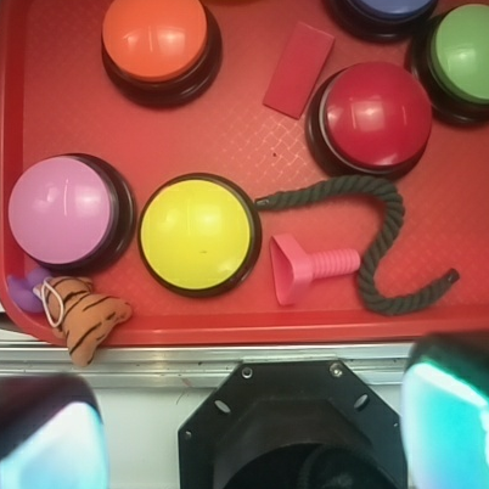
**Question:** Does the block measure less than 2 inches from side to side? True or false?
**Answer:** true

**Question:** So how far away from us is the block in this picture? In inches, please. No need to be exact.
**Answer:** 11 inches or so.

